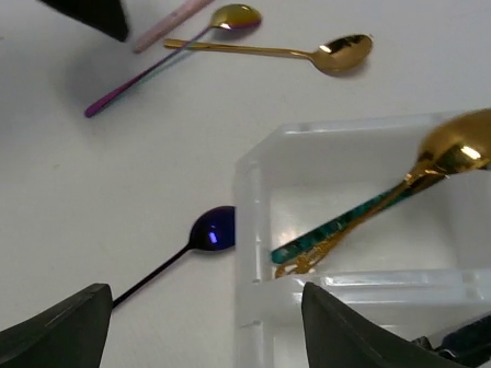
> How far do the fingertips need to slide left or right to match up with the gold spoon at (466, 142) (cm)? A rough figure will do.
Best guess: 16 cm right.
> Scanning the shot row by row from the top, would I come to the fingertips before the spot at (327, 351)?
Yes.
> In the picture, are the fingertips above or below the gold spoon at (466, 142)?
The fingertips appear below the gold spoon at (466, 142) in the picture.
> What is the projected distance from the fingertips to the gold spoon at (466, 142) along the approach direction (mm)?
147 mm in the pointing direction.
